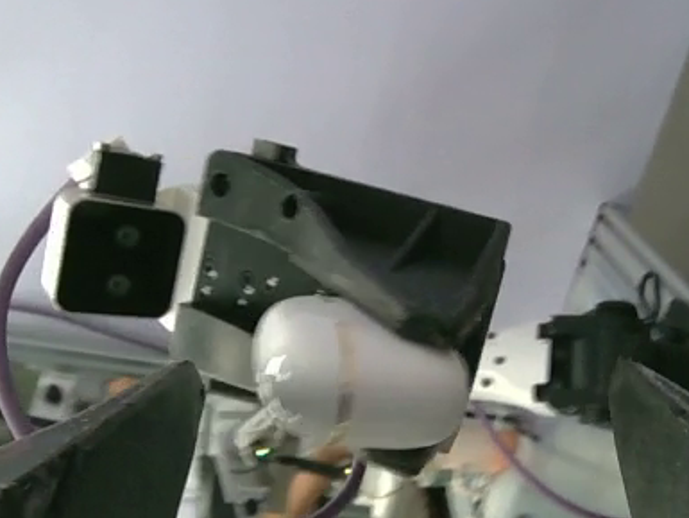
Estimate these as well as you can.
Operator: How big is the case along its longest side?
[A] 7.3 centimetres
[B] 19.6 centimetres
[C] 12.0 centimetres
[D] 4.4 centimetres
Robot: D
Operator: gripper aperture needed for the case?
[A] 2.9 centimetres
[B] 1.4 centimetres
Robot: A
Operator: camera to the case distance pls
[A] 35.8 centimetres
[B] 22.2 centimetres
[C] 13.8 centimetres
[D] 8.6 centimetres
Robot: C
